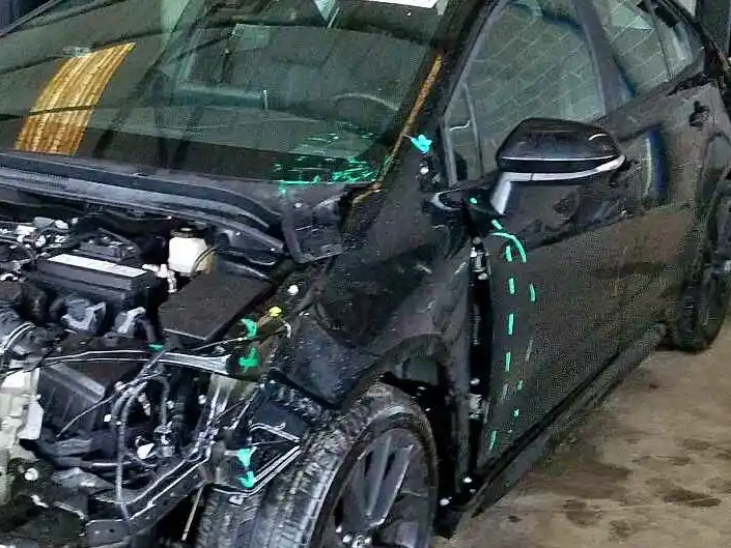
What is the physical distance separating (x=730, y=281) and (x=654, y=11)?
1.23 metres

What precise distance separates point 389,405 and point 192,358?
446mm

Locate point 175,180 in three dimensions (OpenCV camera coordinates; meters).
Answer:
(-0.39, -0.19, 2.61)

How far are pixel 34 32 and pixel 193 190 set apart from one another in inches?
41.7

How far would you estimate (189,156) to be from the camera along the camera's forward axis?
272cm

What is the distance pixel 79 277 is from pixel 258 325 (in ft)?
1.28

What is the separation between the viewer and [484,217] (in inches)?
108

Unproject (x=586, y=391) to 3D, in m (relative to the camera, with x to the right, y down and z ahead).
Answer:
(0.58, 0.31, 3.49)

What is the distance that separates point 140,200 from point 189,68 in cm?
56

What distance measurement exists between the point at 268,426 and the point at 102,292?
1.41 ft

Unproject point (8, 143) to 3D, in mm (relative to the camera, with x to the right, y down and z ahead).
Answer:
(-816, -300, 2856)

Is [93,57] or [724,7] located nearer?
[93,57]

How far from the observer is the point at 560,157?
8.63 ft

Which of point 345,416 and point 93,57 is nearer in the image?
point 345,416

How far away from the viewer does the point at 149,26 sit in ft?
10.5

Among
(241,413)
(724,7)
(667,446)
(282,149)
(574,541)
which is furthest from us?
(724,7)

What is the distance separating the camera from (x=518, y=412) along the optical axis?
304 centimetres

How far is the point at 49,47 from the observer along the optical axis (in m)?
3.25

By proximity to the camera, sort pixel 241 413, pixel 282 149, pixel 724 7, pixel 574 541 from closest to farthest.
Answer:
pixel 241 413
pixel 282 149
pixel 574 541
pixel 724 7

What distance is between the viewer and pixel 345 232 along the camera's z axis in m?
2.45

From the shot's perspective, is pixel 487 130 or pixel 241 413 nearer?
pixel 241 413

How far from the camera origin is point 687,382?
4455 millimetres

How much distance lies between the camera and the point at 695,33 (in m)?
4.26
